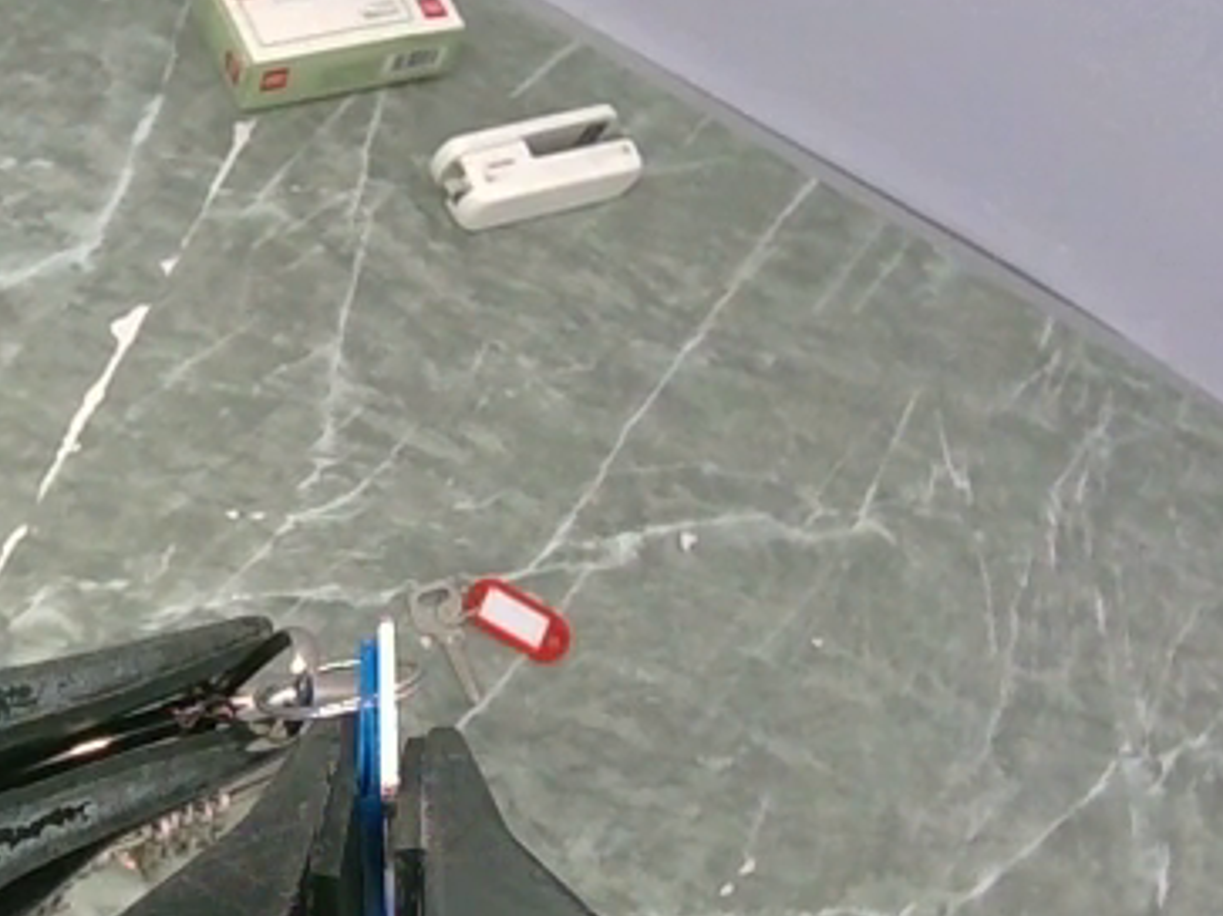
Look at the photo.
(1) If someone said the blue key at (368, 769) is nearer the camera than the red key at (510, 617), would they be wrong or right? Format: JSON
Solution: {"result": "right"}
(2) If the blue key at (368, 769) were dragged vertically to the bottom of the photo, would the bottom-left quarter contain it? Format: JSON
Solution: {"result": "yes"}
